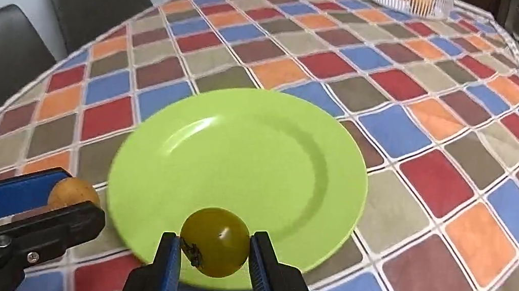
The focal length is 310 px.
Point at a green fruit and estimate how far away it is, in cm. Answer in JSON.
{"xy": [214, 236], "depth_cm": 11.2}
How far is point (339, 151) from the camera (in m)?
0.262
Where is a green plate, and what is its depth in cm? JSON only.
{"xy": [264, 156], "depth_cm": 28.4}
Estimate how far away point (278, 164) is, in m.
0.276
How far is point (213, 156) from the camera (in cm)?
29.1
